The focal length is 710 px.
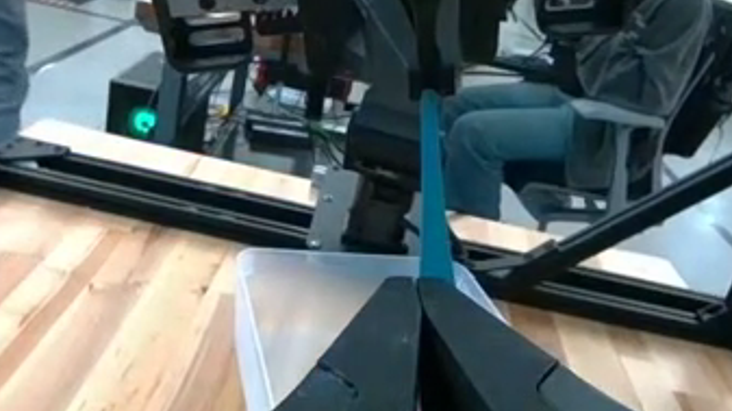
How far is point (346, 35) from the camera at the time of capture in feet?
0.832

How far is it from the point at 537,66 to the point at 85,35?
3267mm

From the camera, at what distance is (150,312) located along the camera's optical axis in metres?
0.542

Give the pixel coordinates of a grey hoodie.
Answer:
[635, 31]

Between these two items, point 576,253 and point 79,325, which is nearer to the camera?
point 79,325

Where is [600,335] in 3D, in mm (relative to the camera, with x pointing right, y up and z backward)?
(218, -121, -660)

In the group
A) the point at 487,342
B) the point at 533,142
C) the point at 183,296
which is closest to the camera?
the point at 487,342

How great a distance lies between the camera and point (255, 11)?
0.899 ft

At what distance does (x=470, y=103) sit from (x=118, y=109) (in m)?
1.108

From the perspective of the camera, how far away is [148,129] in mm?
2151

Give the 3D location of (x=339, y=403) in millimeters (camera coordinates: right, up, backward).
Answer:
(-3, -18, -66)

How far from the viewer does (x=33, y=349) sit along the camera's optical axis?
47.8 centimetres

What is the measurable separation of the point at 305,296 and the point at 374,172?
0.136m

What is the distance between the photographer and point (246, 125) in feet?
8.634

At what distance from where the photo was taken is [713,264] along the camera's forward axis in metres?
2.976

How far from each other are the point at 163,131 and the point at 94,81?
6.336ft

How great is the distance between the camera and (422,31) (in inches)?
8.20
